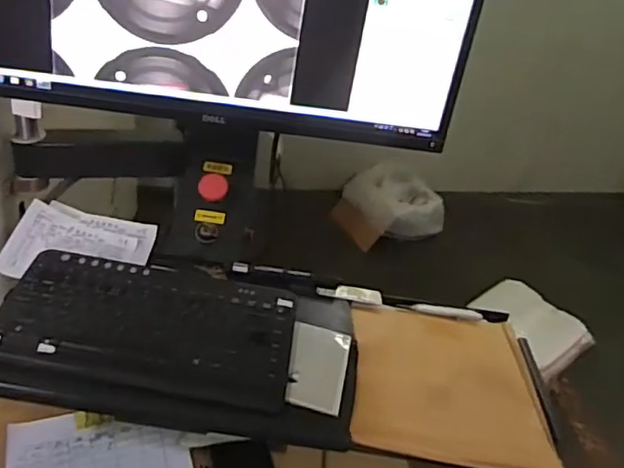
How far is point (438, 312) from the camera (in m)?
0.72
